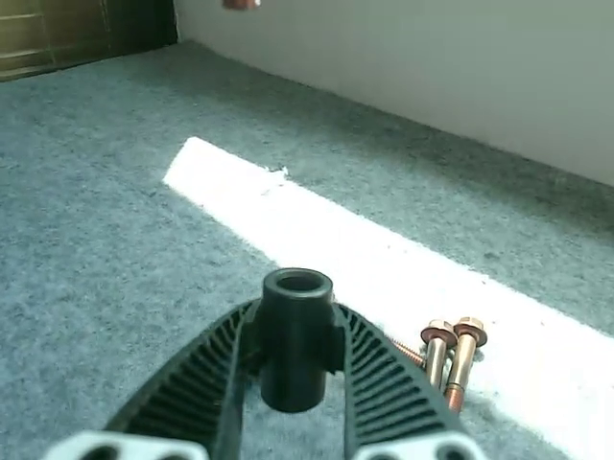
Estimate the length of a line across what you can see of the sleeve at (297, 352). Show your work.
Physical size: about 3.9 cm
Edge pixels: (297, 268), (297, 412)
Size in pixels = 412 - 268 = 144 px
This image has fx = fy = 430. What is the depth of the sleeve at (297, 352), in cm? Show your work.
Distance = focal length * physical size / size in pixels = 430 * 3.9 / 144 = 11.6 cm
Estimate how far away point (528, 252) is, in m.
0.325
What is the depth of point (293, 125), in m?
0.484
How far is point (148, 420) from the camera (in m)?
0.081
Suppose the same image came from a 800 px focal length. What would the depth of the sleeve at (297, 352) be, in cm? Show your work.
Distance = focal length * physical size / size in pixels = 800 * 3.9 / 144 = 21.7 cm
